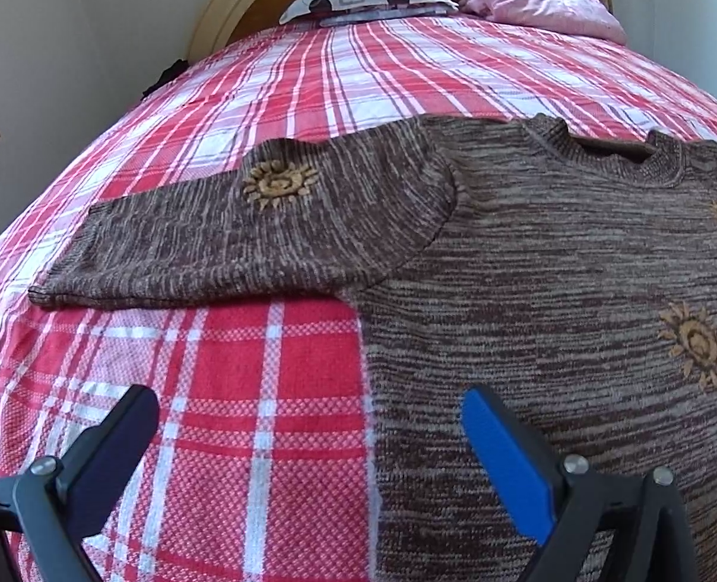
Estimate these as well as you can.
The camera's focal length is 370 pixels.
depth at the red plaid bed at <260, 471> = 107 millimeters
the brown knit sweater at <586, 265> depth from viewpoint = 151 millimeters
